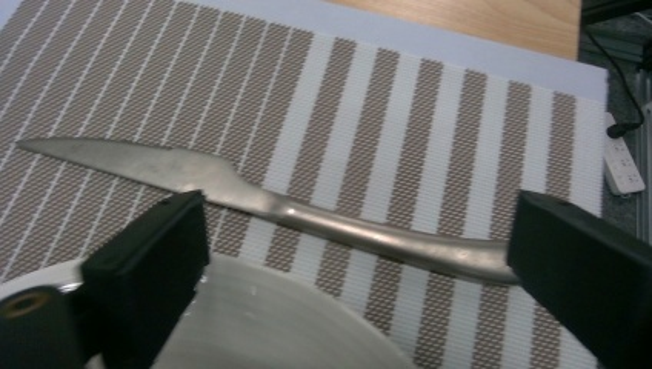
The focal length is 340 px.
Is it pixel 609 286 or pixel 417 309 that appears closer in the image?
pixel 609 286

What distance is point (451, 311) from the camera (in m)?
0.135

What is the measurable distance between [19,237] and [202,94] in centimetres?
9.6

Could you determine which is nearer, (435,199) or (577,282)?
(577,282)

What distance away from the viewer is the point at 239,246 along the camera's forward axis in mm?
139

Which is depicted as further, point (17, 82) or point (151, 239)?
point (17, 82)

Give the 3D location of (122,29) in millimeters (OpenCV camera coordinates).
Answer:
(-103, -78, 168)

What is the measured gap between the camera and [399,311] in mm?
134

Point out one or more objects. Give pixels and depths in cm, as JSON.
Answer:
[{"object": "white plate", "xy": [268, 323], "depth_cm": 10.4}, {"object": "brown-and-white striped mat", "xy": [385, 116], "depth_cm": 15.9}, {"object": "silver table knife", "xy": [323, 220], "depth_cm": 14.2}]

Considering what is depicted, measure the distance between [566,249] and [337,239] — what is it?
0.083 metres

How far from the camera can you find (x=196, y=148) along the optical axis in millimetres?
151

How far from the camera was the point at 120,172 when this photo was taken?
0.478ft

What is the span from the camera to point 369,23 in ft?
0.573

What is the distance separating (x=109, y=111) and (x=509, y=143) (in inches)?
7.42

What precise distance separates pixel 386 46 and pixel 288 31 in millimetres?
51

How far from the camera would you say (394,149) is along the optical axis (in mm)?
154

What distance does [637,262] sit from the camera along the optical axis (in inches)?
2.37

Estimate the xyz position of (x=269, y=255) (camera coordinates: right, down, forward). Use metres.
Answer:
(-0.023, 0.030, 0.139)
